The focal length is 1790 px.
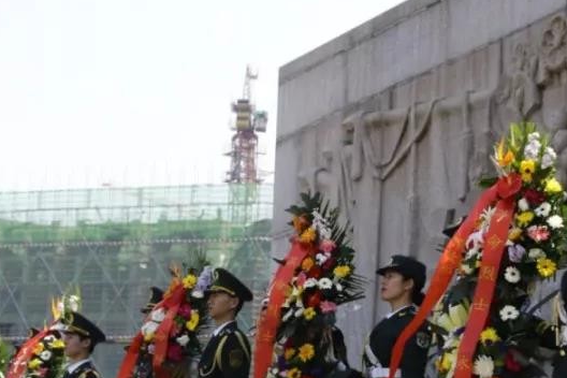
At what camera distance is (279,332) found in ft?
31.7

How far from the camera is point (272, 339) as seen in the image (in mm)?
9728

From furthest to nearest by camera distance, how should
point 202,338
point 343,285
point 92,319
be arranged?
point 92,319 → point 202,338 → point 343,285

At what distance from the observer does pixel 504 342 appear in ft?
25.4

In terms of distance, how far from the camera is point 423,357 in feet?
28.8

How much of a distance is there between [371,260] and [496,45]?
1.71 meters

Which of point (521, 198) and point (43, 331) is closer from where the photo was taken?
point (521, 198)

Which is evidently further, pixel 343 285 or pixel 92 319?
pixel 92 319

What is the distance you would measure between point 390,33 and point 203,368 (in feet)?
8.42

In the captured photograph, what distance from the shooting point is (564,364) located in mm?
7145

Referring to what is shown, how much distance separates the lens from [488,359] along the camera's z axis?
7.71m

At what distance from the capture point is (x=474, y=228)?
8010 millimetres

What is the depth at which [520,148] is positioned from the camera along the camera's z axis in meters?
7.87

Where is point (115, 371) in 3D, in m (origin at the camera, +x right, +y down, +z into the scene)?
(-2.59, 2.81, 27.59)

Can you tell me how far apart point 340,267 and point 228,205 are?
1887 cm

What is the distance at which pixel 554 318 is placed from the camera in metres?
7.43

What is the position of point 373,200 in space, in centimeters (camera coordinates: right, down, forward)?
(56, 7, 1112)

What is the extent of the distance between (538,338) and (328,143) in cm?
432

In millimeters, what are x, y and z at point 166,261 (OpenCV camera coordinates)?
(-1811, 1127, 27816)

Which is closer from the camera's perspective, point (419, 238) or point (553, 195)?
point (553, 195)

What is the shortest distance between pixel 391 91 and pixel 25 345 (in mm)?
3692

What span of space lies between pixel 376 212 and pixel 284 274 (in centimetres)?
147

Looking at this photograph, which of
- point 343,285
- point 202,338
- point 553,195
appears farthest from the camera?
point 202,338
